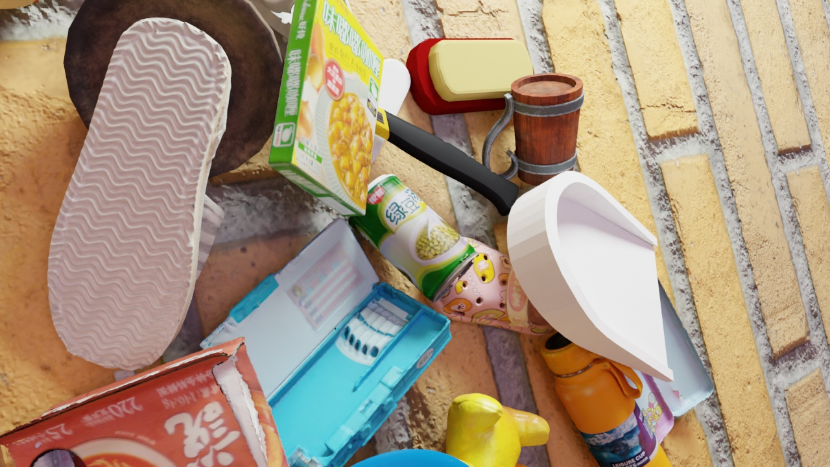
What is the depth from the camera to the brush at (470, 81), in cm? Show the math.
Edge pixels: (408, 70), (533, 70)
True size across the view ≈ 14.6 cm
Apparent size = 533 - 408 = 125 px
Focal length ≈ 600 px
Distance = focal length × true size / apparent size = 600 × 14.6 / 125 = 70.1 cm
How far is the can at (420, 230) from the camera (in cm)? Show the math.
Edge pixels: (368, 186), (462, 276)
True size across the view ≈ 12.7 cm
Apparent size = √((462 - 368)² + (276 - 186)²) = 130 px
Distance = focal length × true size / apparent size = 600 × 12.7 / 130 = 58.6 cm
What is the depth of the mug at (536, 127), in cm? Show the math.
Edge pixels: (534, 74), (534, 185)
True size across the view ≈ 12.8 cm
Apparent size = 185 - 74 = 111 px
Distance = focal length × true size / apparent size = 600 × 12.8 / 111 = 69.2 cm
